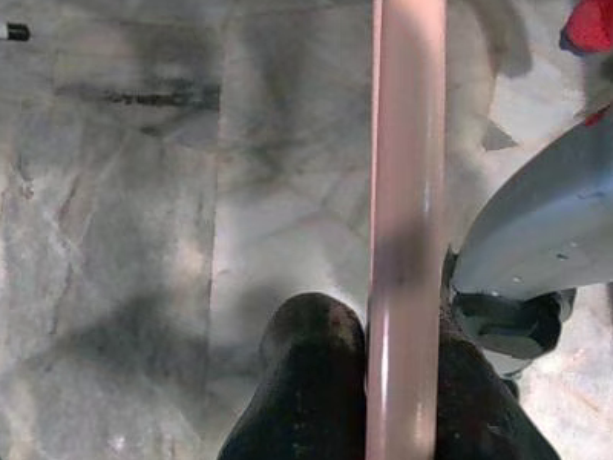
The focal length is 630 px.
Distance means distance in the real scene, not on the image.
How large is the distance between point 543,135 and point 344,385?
0.967 metres

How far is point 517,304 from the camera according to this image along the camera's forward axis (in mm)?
449

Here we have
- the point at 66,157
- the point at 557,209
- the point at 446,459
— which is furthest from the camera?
the point at 66,157

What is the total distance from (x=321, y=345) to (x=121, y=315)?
0.786 m

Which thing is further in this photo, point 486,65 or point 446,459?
point 486,65

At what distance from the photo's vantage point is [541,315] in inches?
17.82

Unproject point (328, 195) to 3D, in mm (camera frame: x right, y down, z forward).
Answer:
(31, -48, 896)

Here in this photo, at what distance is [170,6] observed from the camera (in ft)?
3.412

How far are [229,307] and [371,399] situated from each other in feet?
2.534

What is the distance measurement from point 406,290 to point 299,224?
2.673 feet

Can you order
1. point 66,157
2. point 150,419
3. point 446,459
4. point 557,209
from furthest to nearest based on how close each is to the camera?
point 66,157 → point 150,419 → point 557,209 → point 446,459

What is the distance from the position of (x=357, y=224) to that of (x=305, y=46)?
0.319m

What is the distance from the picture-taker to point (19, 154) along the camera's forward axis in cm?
92.4

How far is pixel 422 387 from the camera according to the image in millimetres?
59

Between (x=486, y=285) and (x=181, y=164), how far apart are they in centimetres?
58.1

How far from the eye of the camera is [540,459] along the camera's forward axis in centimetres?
6.0

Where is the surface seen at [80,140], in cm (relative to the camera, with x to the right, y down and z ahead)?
(-33.3, -13.0, 93.2)

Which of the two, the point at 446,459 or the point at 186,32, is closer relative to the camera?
the point at 446,459

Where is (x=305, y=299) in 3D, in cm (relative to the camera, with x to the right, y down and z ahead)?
(0.0, 1.0, 9.1)

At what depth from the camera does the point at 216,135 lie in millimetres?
936

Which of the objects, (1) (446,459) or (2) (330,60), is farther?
(2) (330,60)

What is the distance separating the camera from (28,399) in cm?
76.7

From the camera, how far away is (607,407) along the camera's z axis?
75.9 cm
